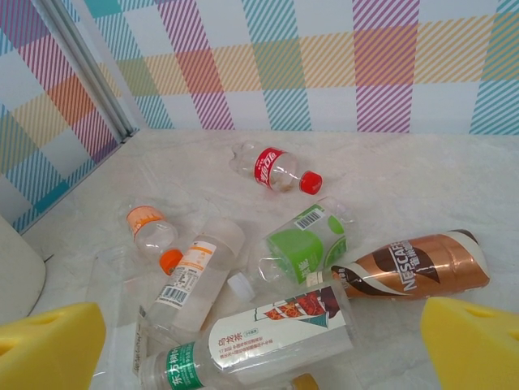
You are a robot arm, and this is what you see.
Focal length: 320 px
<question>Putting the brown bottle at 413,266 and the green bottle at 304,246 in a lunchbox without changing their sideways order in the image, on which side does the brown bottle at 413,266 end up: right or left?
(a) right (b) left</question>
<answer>a</answer>
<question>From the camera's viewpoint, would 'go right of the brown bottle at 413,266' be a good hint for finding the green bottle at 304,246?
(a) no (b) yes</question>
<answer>a</answer>
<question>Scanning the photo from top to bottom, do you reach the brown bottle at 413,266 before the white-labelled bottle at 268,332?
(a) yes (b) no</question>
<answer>a</answer>
